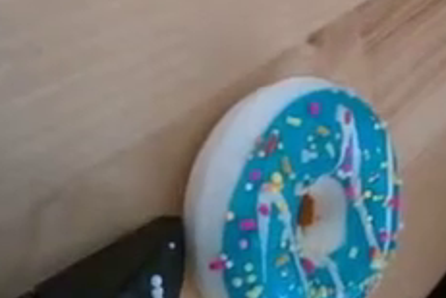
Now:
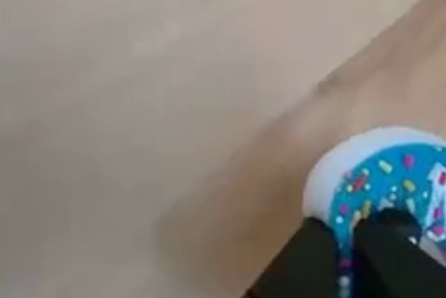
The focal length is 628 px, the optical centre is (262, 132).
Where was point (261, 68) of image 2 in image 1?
[255, 9]
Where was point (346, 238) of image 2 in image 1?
on the gripper
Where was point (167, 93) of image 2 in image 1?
[165, 11]
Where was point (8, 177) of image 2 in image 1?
out of view
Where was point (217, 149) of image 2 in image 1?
[206, 82]
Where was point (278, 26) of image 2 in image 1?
out of view
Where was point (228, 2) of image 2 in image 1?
out of view
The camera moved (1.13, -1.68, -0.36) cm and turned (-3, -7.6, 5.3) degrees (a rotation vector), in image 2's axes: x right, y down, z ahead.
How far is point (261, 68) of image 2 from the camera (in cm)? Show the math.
Same point in image 1: (255, 9)
Lens distortion: small
Corrected for the turn = (255, 9) rotated by (3, 7.6, -5.3) degrees = (326, -29)
Disparity in y = -29 - 68 = -97 px
Pixels from centre = -29 - 132 = -161 px
Depth = (focal length * move down - pixels from centre * move ahead) / disparity = (628 * (-1.68) - (-161) * (-0.36)) / (-97) = (-1055.04 - 57.96) / (-97) = -1113 / (-97) = 11.5 cm
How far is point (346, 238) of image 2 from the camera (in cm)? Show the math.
Same point in image 1: it moves with the camera, so can't triangulate
Depth by eye ~ 9.7 cm
